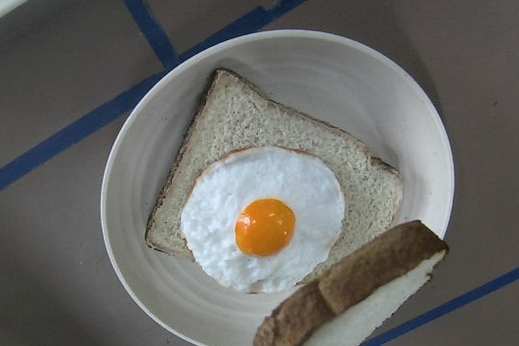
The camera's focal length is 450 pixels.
The plate at (323, 74) has a depth from the camera of 23.5 centimetres.
Width-wise, the fried egg at (262, 214) comes in at 9.1 centimetres.
Checking the bread at (331, 314) against the fried egg at (262, 214), the one with less depth is the bread.
